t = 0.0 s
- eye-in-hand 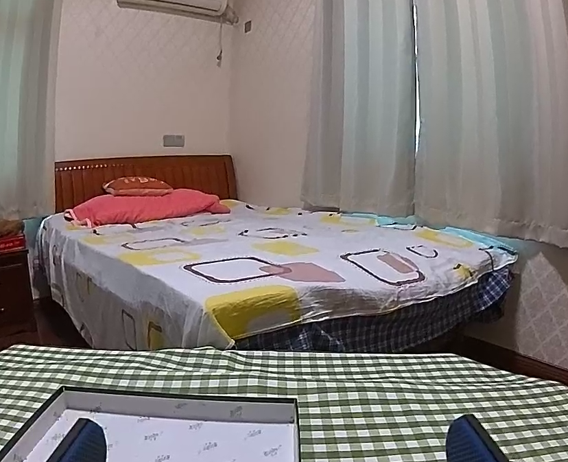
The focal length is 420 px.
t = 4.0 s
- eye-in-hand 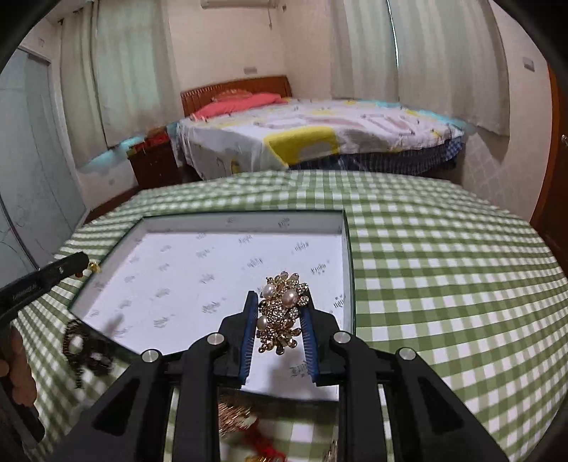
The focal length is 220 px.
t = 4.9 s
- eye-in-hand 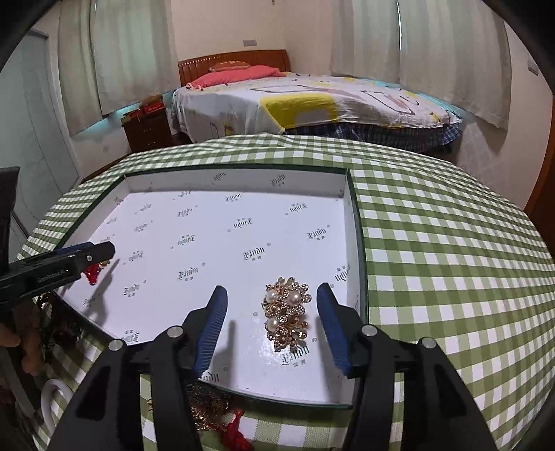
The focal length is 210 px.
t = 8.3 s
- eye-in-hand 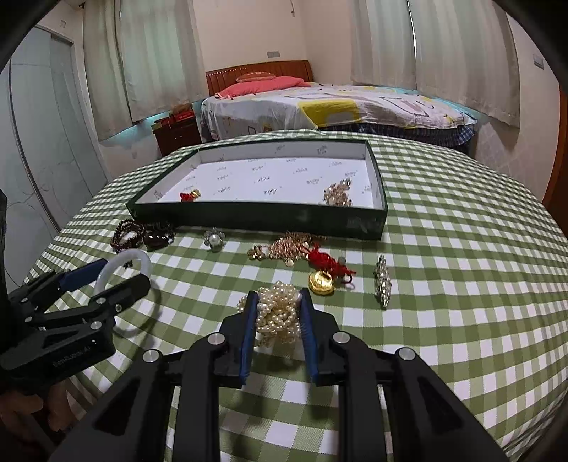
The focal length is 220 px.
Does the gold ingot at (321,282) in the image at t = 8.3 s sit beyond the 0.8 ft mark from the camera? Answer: No
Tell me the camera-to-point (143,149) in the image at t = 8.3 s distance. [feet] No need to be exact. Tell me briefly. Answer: About 7 ft from the camera.
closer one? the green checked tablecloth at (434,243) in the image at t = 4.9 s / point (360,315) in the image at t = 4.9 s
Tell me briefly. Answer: Point (360,315) in the image at t = 4.9 s is the nearer one.
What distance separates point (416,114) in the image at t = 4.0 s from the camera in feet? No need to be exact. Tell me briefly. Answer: Its depth is about 3 ft.
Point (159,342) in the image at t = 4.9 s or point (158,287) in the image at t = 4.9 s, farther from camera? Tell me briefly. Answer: That would be point (158,287) in the image at t = 4.9 s.
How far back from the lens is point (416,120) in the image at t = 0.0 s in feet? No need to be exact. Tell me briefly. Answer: Close to 6 ft.
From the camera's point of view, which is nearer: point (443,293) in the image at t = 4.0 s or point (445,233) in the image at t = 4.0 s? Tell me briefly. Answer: Looks like point (443,293) in the image at t = 4.0 s.
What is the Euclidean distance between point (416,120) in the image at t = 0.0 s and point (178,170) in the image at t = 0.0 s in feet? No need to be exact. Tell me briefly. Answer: 6 ft or so.
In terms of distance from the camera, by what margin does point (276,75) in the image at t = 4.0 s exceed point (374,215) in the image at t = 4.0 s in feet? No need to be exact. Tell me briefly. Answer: 6 ft behind.
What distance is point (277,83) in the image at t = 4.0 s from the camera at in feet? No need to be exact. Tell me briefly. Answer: The depth is 7 ft.
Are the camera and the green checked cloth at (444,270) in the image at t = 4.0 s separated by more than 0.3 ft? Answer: Yes
